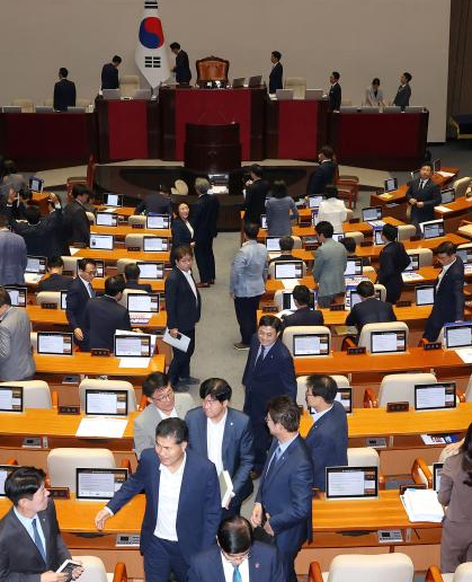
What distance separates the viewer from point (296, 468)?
498 centimetres

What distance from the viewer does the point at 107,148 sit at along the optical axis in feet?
56.3

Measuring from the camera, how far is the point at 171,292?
8218mm

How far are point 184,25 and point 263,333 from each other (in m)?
13.4

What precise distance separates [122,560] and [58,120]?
12.6 m

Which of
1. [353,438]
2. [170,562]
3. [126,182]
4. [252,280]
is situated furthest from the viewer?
[126,182]

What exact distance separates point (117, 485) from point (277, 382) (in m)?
1.38

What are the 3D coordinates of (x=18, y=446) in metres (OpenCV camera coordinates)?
(-1.51, 1.08, 6.85)

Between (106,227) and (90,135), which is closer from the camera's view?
(106,227)

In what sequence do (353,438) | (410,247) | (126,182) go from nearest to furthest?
(353,438), (410,247), (126,182)

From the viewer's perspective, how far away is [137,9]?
1851cm

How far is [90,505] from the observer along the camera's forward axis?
18.7ft

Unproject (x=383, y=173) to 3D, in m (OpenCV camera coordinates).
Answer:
(2.63, -2.10, 17.59)

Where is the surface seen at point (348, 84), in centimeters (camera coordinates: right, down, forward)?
(218, -401, 1911)

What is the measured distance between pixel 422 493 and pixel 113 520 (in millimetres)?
1805

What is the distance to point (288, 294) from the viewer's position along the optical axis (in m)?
9.15

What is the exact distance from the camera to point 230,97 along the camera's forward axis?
1658cm

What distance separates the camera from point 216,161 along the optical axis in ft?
50.9

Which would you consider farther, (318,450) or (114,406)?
(114,406)

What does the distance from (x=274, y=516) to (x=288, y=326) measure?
311 centimetres

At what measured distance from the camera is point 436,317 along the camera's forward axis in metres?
8.89

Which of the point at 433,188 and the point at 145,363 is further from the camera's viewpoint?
the point at 433,188

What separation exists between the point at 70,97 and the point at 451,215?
25.3 ft
